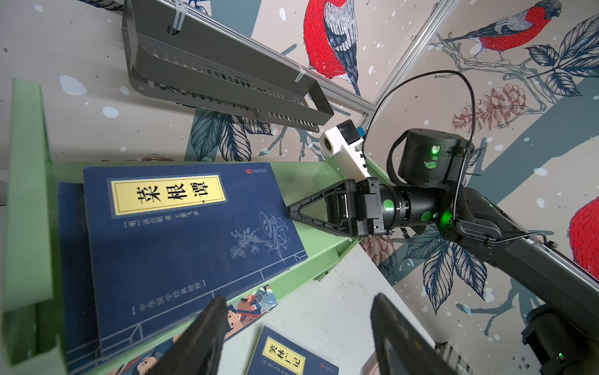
**The yellow label near (148, 194) width (metres)? Number only.**
0.031

**Depth reading at the yellow label near (148, 194) (metres)? Number only.**
0.190

**I'm wondering how far the navy book near (192, 228) is from the cartoon-cover book near (259, 302). Report lengths in metres. Number only.**
0.208

**From the camera, how far is the navy book near (192, 228) (metres)? Number only.**
0.197

